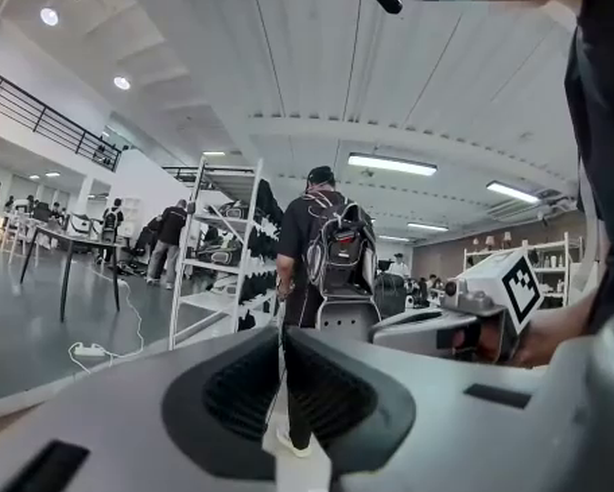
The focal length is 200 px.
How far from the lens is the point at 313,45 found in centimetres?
123.3

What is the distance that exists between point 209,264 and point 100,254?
437.0 centimetres

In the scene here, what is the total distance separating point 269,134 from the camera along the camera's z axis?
234.4cm

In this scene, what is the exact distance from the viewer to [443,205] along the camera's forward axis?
13.713ft

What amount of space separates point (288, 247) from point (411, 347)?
90.8 cm

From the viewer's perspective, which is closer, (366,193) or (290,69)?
(290,69)

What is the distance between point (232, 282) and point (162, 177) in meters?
4.334

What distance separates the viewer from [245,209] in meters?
1.830

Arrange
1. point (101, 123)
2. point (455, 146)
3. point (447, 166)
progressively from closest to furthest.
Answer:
point (455, 146), point (447, 166), point (101, 123)

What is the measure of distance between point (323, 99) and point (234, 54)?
102.8cm

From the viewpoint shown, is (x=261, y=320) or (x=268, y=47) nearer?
(x=268, y=47)

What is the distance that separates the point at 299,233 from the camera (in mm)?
1063

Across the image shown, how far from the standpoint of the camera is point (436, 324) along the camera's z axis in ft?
0.595

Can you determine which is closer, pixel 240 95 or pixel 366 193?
pixel 240 95

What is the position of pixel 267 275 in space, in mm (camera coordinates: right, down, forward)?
(-454, 348, 2309)

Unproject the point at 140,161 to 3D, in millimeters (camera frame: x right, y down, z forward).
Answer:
(-4614, -2331, 4245)

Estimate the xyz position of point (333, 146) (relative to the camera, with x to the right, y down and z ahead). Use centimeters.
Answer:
(41.3, -145.8, 278.5)

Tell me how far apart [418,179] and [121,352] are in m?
4.571

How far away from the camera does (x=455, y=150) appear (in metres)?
2.171

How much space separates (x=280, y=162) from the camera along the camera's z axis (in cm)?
341.0

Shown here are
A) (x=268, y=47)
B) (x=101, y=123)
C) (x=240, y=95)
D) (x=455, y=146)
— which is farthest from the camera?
(x=101, y=123)

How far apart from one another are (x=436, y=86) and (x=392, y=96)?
1.482 feet

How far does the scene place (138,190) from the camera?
13.694ft
